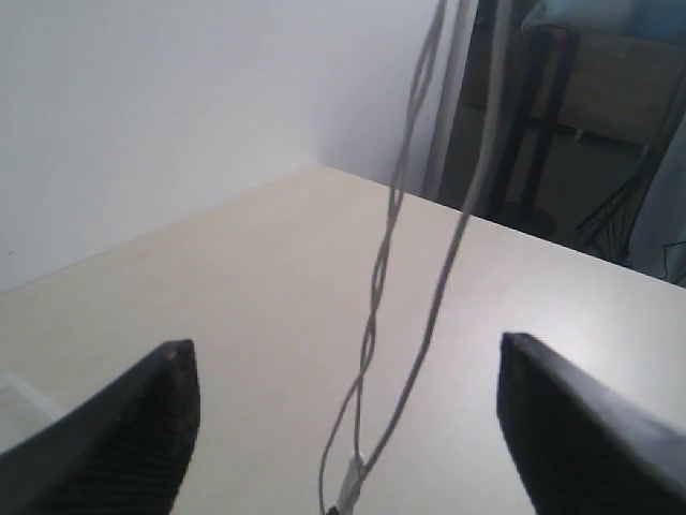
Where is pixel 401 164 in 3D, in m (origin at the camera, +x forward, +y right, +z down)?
(1.251, 0.143, -0.162)

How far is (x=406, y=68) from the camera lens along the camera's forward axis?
1.142m

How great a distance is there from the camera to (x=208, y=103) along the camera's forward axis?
2.290 ft

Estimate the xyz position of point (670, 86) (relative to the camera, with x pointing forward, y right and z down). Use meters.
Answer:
(3.203, 1.979, -0.882)

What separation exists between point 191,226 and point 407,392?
388 millimetres

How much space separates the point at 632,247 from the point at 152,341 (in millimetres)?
2111

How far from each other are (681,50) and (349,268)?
3.326 m

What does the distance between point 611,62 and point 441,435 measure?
3.457 m

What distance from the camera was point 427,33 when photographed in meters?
1.165

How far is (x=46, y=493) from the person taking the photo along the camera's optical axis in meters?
0.063

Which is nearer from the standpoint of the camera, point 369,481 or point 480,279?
point 369,481

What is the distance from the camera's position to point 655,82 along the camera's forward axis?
3.229 m

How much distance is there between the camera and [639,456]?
7.0 centimetres

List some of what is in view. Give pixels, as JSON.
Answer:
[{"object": "cable", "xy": [378, 268]}]

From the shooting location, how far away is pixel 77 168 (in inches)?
22.60

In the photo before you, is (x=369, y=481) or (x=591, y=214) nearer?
(x=369, y=481)

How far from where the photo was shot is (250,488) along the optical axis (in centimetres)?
38.9

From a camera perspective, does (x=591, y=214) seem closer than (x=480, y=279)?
No
